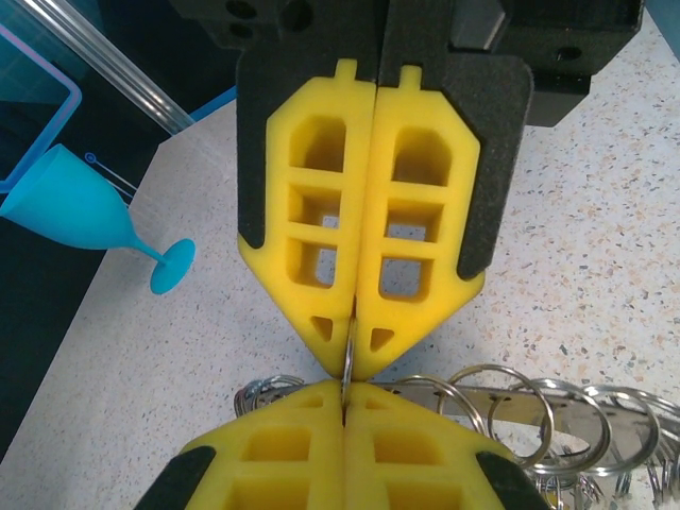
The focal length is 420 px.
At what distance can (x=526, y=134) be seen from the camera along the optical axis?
292mm

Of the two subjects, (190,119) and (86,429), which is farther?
(190,119)

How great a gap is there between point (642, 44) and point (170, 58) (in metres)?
0.682

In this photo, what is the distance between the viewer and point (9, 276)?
1.735 feet

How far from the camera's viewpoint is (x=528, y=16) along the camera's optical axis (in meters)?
0.088

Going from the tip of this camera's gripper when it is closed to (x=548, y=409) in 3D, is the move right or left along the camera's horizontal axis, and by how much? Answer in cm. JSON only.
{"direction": "right", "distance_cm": 5.2}

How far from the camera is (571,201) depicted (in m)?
0.247

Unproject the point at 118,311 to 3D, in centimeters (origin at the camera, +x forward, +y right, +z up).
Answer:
(50.8, -27.4, -7.1)

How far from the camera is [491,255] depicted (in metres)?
0.077

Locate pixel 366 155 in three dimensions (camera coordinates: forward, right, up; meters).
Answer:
(0.075, 0.005, 0.018)

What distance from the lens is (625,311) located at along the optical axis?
200 mm

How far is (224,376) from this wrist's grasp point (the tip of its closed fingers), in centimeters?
27.3

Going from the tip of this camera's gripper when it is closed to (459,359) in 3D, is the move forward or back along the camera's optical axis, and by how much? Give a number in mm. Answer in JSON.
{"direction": "forward", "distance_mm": 143}

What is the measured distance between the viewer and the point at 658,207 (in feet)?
0.711

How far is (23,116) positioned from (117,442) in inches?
19.47

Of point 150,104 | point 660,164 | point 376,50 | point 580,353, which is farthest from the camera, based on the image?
point 150,104

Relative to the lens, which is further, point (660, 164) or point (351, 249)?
point (660, 164)

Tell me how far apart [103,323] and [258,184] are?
1.737ft

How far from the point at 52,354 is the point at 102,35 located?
509 millimetres

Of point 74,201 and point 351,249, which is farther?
point 74,201

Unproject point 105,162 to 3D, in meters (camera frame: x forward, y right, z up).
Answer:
(0.675, -0.386, 0.152)

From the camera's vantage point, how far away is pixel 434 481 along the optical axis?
5.8cm

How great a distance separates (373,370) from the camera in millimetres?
89

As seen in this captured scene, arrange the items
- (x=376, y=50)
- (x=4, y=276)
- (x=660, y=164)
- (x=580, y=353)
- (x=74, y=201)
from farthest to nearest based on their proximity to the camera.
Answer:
(x=4, y=276), (x=74, y=201), (x=660, y=164), (x=580, y=353), (x=376, y=50)

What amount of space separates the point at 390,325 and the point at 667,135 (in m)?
0.246

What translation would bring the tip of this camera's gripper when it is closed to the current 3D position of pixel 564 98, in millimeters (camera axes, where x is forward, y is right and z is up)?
(13, 57, 75)

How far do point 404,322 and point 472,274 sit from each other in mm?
17
